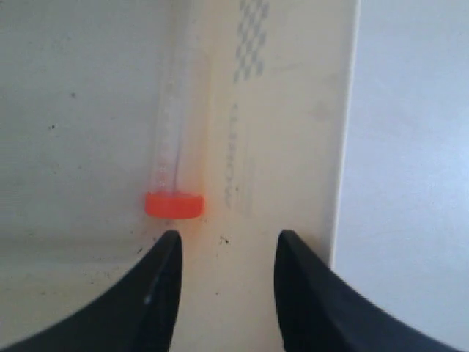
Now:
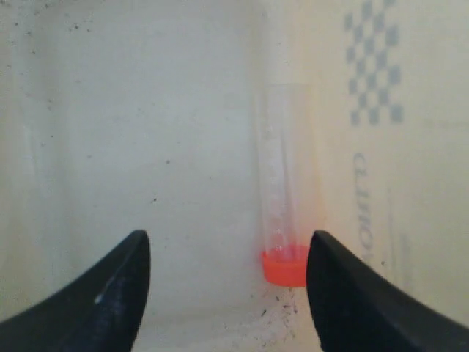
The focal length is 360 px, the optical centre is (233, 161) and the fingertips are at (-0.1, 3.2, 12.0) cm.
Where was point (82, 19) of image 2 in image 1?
out of view
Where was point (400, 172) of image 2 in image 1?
[257, 115]
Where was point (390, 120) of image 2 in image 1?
[255, 74]
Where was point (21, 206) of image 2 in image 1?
out of view
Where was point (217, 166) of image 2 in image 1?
[120, 107]
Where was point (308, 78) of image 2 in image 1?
[211, 48]
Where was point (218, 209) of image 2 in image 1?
[113, 146]
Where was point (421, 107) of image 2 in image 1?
[274, 61]
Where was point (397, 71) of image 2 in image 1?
[264, 35]
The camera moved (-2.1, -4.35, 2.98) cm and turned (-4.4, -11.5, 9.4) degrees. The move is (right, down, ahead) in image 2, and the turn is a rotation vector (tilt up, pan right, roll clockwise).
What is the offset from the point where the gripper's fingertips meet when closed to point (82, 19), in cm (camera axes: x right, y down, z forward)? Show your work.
Match in image 1: out of view, so can't triangulate
Depth ≈ 18.4 cm
Right of the camera = (x − centre x) × depth / focal length = (82 − 233) × 18.4 / 360 = -7.7 cm
Down from the camera = (y − centre y) × depth / focal length = (19 − 161) × 18.4 / 360 = -7.3 cm
Offset = (right, down, depth) − fingertips = (-7.7, -7.3, 18.4) − (-0.1, 3.2, 12.0) = (-7.6, -10.5, 6.4) cm
Between the fingers? no
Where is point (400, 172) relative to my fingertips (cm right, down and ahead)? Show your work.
Match in image 1: (257, 115)
Lens distortion: small
Corrected for the turn = (257, 115) rotated by (4.4, 11.5, -9.4) degrees = (321, 75)
Disparity in y = 75 − 172 = -97 px
Pixels from centre = 75 − 161 = -86 px
Depth = (focal length × move down − pixels from centre × move ahead) / disparity = (360 × (-4.35) − (-86) × 2.98) / (-97) = (-1566 − (-256.28)) / (-97) = -1309.72 / (-97) = 13.5 cm
Right of the camera = (x − centre x) × depth / focal length = (400 − 233) × 13.5 / 360 = 6.3 cm
Down from the camera = (y − centre y) × depth / focal length = (172 − 161) × 13.5 / 360 = 0.4 cm
Offset = (right, down, depth) − fingertips = (6.3, 0.4, 13.5) − (-0.1, 3.2, 12.0) = (6.4, -2.8, 1.5) cm
Between the fingers? no
